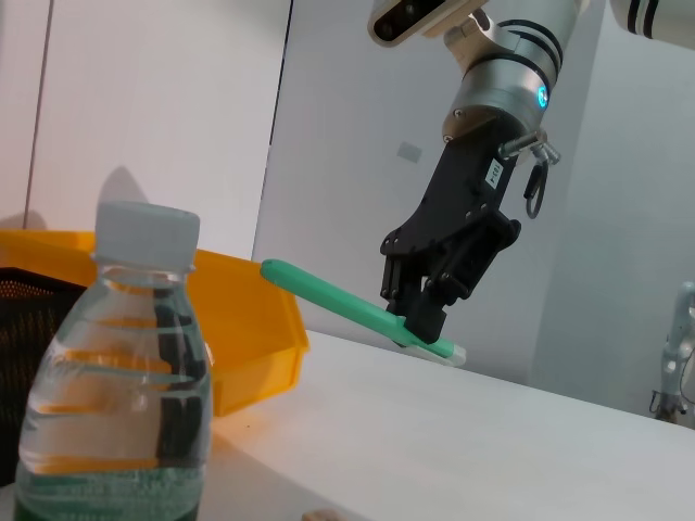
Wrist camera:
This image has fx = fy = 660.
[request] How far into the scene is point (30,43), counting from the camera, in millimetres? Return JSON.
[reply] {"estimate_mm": 529}
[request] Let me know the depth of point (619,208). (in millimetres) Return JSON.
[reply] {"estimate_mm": 2385}
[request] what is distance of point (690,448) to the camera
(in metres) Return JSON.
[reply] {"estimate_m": 0.661}
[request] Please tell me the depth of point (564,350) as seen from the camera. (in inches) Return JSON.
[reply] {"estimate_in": 97.0}
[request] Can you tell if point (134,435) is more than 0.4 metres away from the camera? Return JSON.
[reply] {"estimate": false}
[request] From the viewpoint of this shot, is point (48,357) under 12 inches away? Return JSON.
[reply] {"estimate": true}
